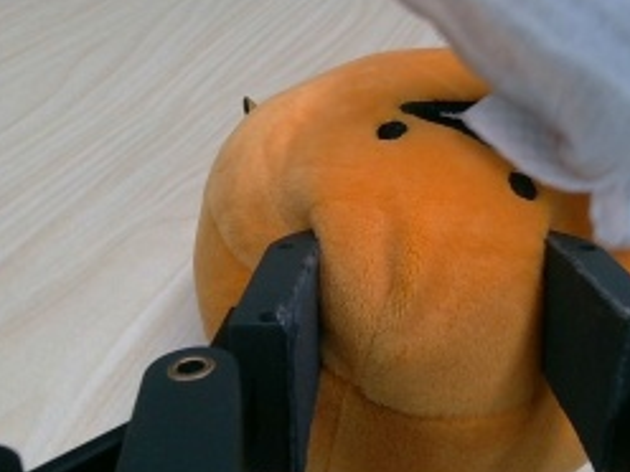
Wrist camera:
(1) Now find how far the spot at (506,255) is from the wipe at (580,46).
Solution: ~0.035 m
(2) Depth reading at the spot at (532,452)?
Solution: ~0.091 m
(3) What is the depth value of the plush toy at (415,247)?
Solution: ~0.087 m
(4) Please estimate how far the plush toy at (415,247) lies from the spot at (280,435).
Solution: ~0.034 m
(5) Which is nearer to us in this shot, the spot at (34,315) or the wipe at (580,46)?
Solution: the wipe at (580,46)
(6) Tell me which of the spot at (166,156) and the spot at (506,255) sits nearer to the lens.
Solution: the spot at (506,255)
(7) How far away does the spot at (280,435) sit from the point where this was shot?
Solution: ~0.075 m
